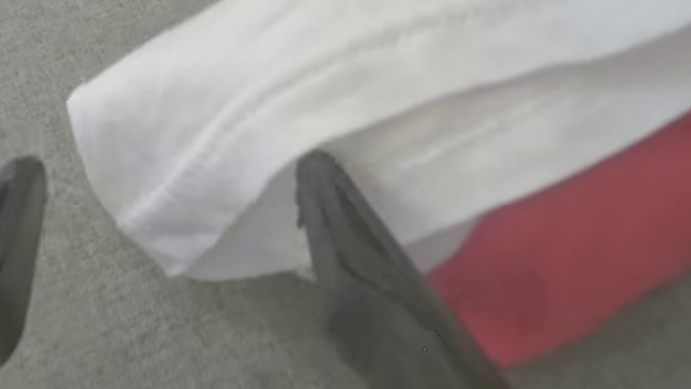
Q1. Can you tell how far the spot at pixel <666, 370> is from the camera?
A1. About 13.9 cm

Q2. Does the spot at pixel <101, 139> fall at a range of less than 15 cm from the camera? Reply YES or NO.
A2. YES

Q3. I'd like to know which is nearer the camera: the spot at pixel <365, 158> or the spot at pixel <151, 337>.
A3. The spot at pixel <365, 158>

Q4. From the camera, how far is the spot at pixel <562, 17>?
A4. About 11.1 cm

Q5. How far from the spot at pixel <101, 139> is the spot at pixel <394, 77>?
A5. About 5.5 cm

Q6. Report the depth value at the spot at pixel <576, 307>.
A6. About 12.6 cm

